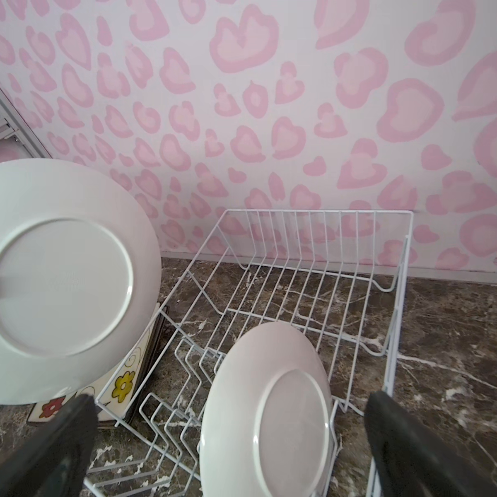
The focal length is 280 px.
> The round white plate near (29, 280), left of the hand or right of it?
left
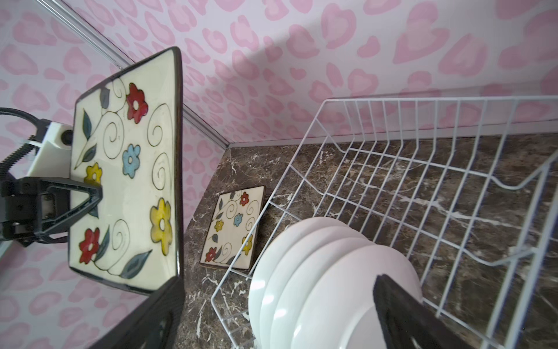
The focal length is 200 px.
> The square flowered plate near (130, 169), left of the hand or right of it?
left
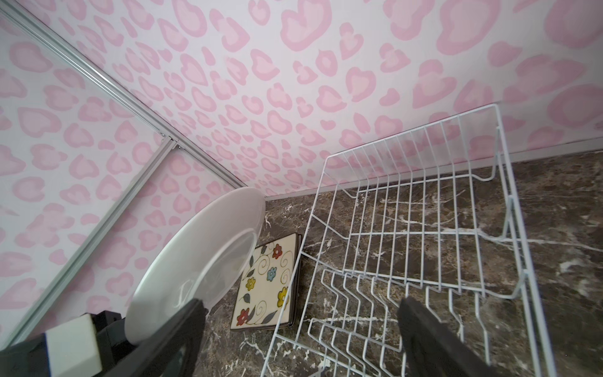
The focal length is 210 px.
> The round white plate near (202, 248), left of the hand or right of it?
left
